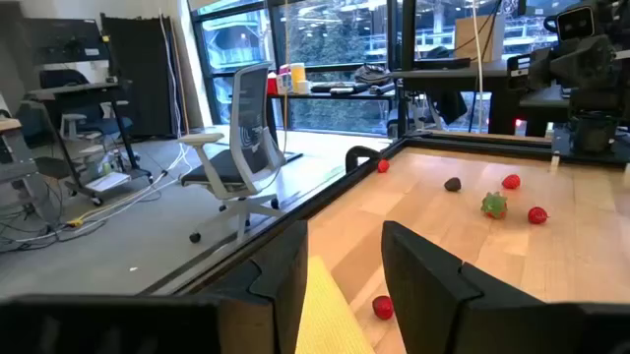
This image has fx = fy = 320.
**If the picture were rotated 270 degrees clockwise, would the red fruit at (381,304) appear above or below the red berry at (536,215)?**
below

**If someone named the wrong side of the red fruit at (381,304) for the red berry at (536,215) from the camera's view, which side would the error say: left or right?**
left

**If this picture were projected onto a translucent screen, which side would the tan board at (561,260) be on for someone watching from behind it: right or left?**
left

